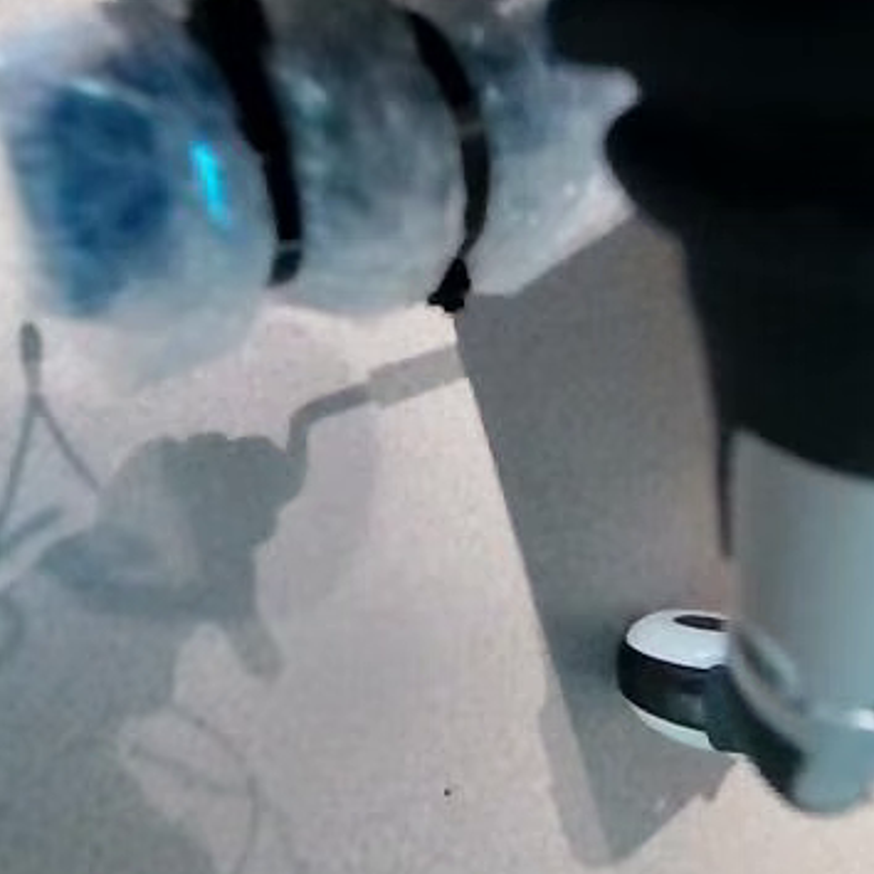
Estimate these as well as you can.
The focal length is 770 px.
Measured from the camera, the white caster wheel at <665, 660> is 19 inches away.
